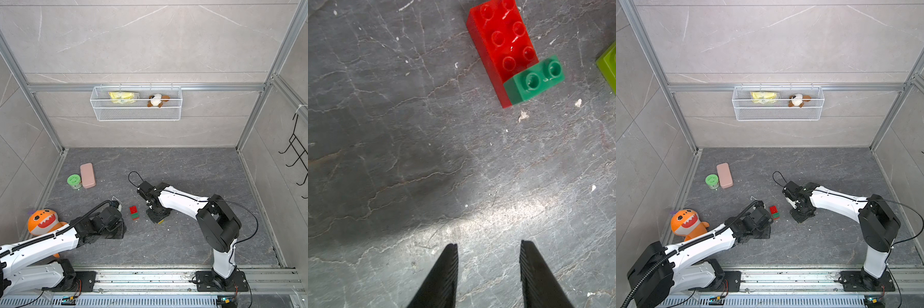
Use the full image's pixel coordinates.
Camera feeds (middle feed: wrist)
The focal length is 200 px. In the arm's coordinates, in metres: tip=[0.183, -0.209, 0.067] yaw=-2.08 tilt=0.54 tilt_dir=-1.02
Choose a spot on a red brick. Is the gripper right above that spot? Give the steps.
Red brick: pixel (499, 39)
Going straight down, the gripper lands at: (467, 215)
Error right in the picture ≈ 0.017 m
Error up in the picture ≈ 0.114 m
Picture right, in the arm's axes = (cos(yaw), sin(yaw)) = (cos(-2.08), sin(-2.08)) = (-0.487, -0.873)
Picture up, in the arm's axes = (-sin(yaw), cos(yaw)) = (0.873, -0.487)
Move = error right × picture right + error up × picture up = 0.017 × (-0.487, -0.873) + 0.114 × (0.873, -0.487) = (0.091, -0.070) m
Goal = tip + move = (0.183, -0.209) + (0.091, -0.070) = (0.274, -0.279) m
Distance to move = √(0.091² + (-0.070)²) = 0.115 m
Lined up (within 0.02 m)? 0.115 ≥ 0.02, so no
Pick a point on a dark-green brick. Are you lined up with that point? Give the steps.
Dark-green brick: pixel (536, 80)
Going straight down, the gripper lands at: (467, 215)
Error right in the picture ≈ 0.033 m
Error up in the picture ≈ 0.085 m
Picture right, in the arm's axes = (cos(yaw), sin(yaw)) = (cos(-2.08), sin(-2.08)) = (-0.487, -0.873)
Picture up, in the arm's axes = (-sin(yaw), cos(yaw)) = (0.873, -0.487)
Move = error right × picture right + error up × picture up = 0.033 × (-0.487, -0.873) + 0.085 × (0.873, -0.487) = (0.058, -0.070) m
Goal = tip + move = (0.183, -0.209) + (0.058, -0.070) = (0.241, -0.279) m
Distance to move = √(0.058² + (-0.070)²) = 0.091 m
Lined up (within 0.02 m)? 0.091 ≥ 0.02, so no
